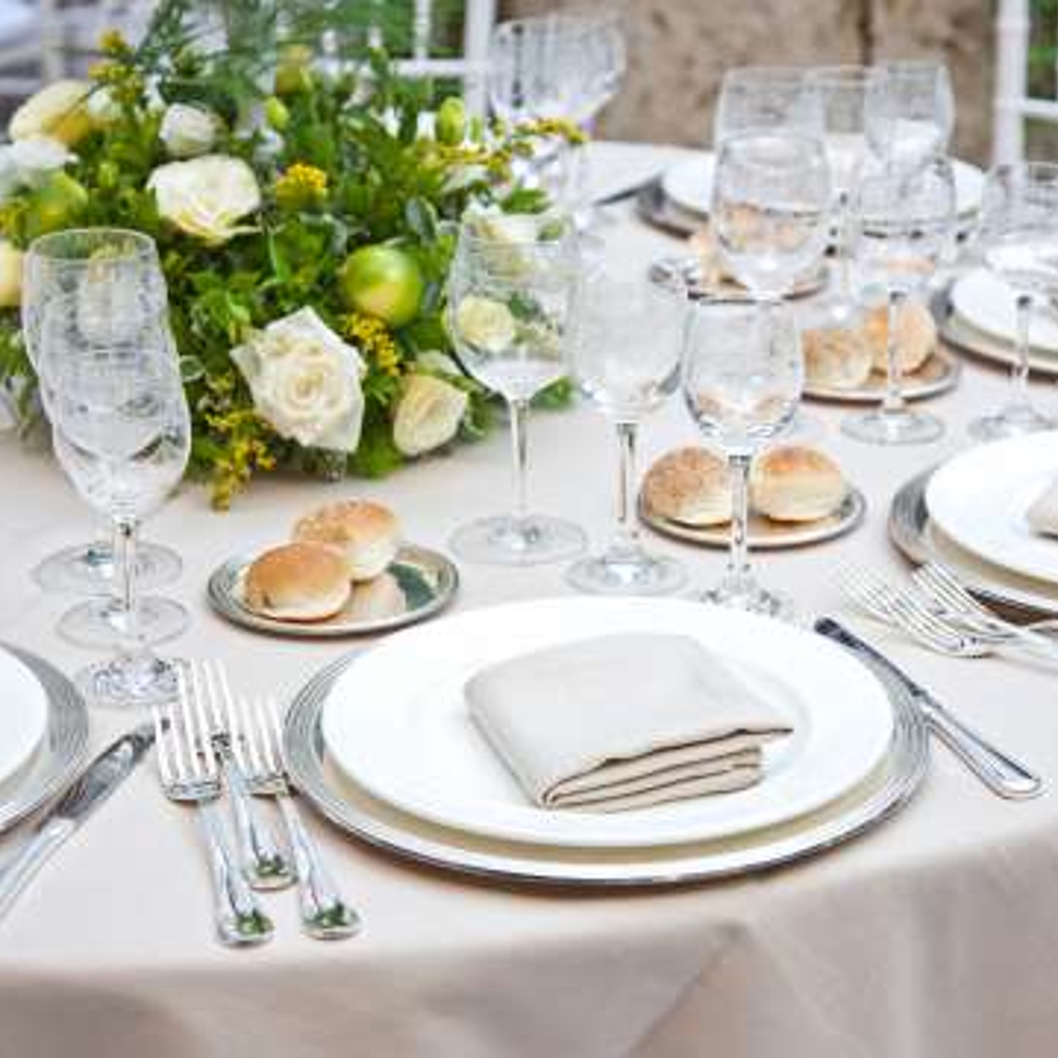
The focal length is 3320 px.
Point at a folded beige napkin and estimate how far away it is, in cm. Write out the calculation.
Location: (624, 721)
Edge pixels: (471, 712), (792, 730)
Size in the image = sqrt((792 - 471)**2 + (730 - 712)**2) = 322 px
Physical size ~ 14.8 cm
Distance from the camera = focal length * physical size / size in the image = 3320 * 14.8 / 322 = 152.6 cm
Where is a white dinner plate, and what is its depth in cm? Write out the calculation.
Location: (477, 789)
Edge pixels: (324, 724), (889, 724)
Size in the image = 889 - 324 = 565 px
Physical size ~ 27.0 cm
Distance from the camera = focal length * physical size / size in the image = 3320 * 27.0 / 565 = 158.7 cm
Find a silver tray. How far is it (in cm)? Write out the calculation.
Location: (592, 865)
Edge pixels: (298, 789), (886, 818)
Size in the image = sqrt((886 - 298)**2 + (818 - 789)**2) = 589 px
Physical size ~ 26.5 cm
Distance from the camera = focal length * physical size / size in the image = 3320 * 26.5 / 589 = 149.4 cm
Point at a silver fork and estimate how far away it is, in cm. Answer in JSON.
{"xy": [1030, 642], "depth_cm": 170.3}
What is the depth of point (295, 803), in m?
1.553
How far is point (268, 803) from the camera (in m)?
1.559
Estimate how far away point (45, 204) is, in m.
1.983
